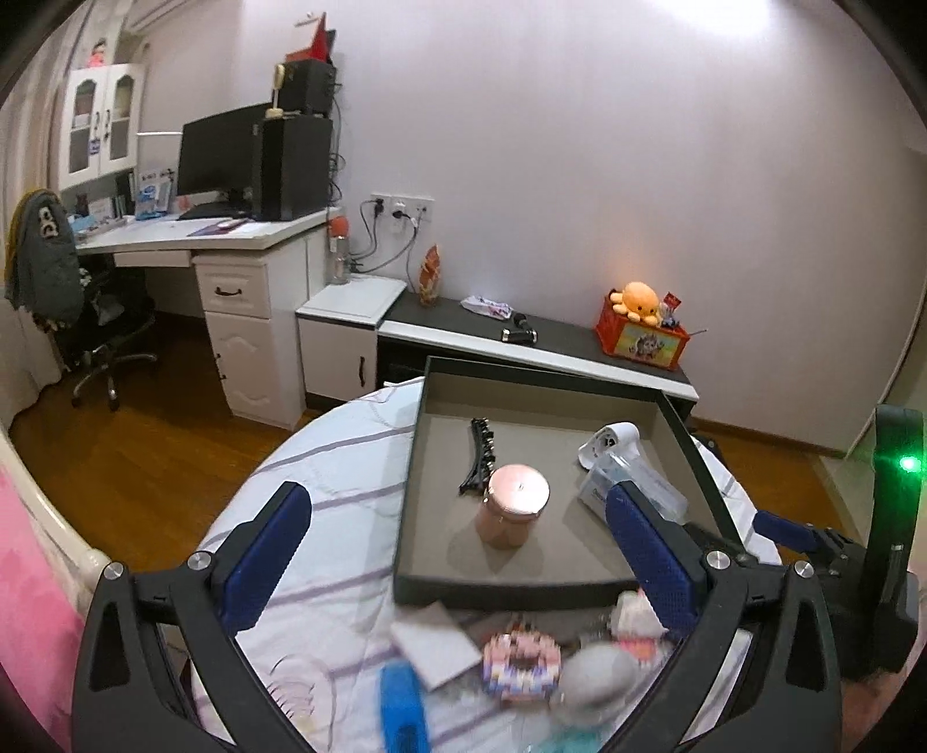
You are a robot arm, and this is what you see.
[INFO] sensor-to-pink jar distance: 23.8 cm
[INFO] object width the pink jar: 4.0 cm
